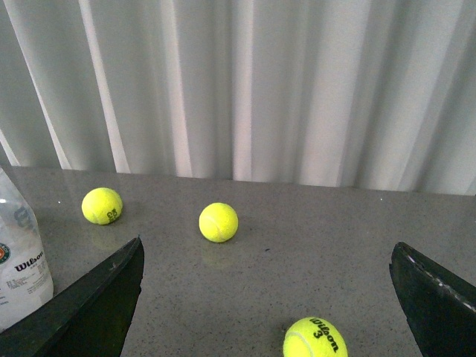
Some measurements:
- Lateral shift needed to align the end effector with the spot at <18, 260>? I need it in inches. A rough figure will do. Digits only. Positive means right.
= -10
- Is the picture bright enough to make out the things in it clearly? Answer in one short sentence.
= Yes, the scene is lit well enough to see things clearly.
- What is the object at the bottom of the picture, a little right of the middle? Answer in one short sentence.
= It is a yellow-green tennis ball with dark printing on it.
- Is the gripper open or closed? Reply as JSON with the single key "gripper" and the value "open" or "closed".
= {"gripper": "open"}
- What is the separation between the fingertips and the ball at <314, 338>? I need it in inches. A rough figure will do. Digits only.
= 10
